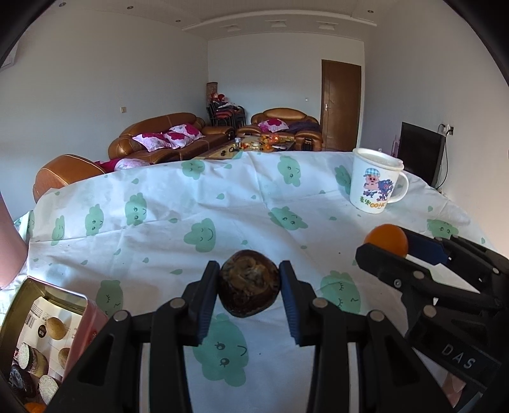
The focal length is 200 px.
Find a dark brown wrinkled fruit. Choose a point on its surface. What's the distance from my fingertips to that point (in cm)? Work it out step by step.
Where the fingertips would meet: at (248, 268), depth ~ 13.1 cm
Dark brown wrinkled fruit: at (250, 287), depth ~ 10.0 cm
Ahead = object depth - fingertip depth = 10.0 - 13.1 = -3.1 cm
Right of the fingertips ~ 0.1 cm
Down from the fingertips ~ 0.3 cm
Total distance = sqrt(ahead**2 + right**2 + down**2) = sqrt((-3.1)**2 + 0.1**2 + 0.3**2) = 3.1 cm
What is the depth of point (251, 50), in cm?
315.8
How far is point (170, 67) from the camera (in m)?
2.57
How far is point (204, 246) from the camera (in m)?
0.24
